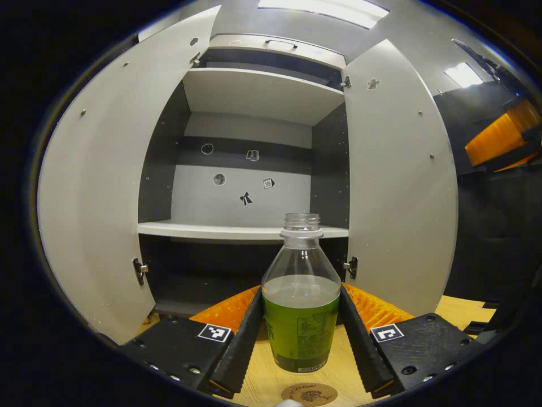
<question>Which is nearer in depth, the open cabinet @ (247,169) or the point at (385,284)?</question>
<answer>the point at (385,284)</answer>
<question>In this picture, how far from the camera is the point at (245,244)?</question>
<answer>roughly 564 millimetres</answer>
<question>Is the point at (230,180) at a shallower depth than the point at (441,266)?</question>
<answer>no</answer>
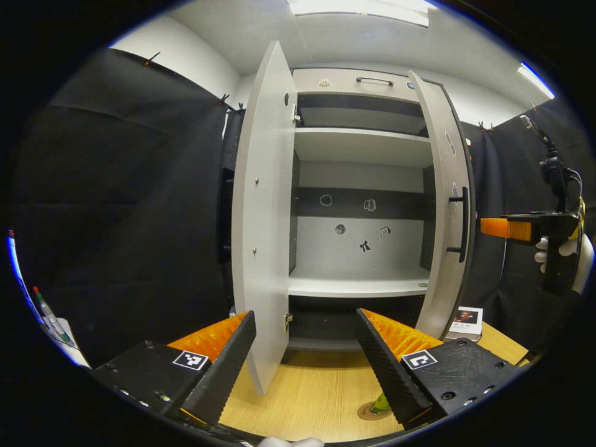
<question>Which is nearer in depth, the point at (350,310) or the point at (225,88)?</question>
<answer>the point at (350,310)</answer>
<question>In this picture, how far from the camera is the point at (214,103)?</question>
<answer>roughly 820 millimetres</answer>
